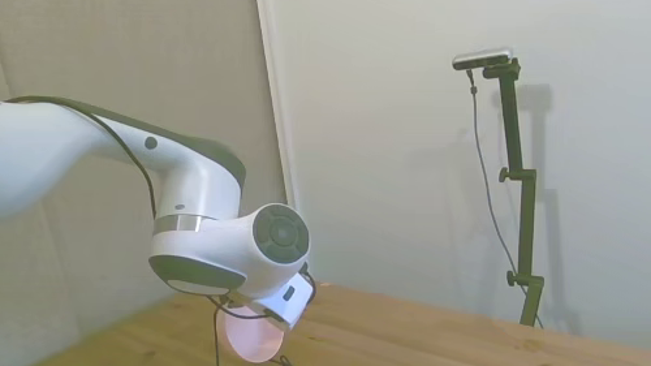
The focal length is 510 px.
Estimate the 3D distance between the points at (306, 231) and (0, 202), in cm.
29.7
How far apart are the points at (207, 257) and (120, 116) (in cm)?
17.5
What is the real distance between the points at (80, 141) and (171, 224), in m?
0.129
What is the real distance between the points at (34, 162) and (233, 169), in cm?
22.7
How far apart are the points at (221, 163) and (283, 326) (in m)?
0.272
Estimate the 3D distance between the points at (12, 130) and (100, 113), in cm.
10.3
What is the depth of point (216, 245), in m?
0.552
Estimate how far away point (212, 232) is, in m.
0.556
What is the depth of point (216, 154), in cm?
60.5
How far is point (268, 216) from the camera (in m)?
0.557
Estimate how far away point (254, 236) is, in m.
0.545
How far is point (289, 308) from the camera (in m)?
0.684
